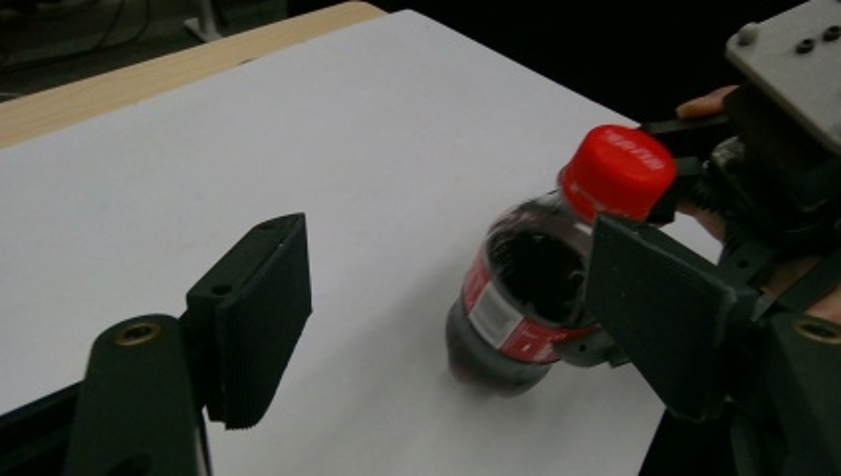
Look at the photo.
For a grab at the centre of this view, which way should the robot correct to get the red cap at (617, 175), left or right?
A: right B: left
A: right
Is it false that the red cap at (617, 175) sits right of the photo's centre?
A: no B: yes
A: no
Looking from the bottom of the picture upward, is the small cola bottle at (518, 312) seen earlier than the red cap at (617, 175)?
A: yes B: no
A: yes
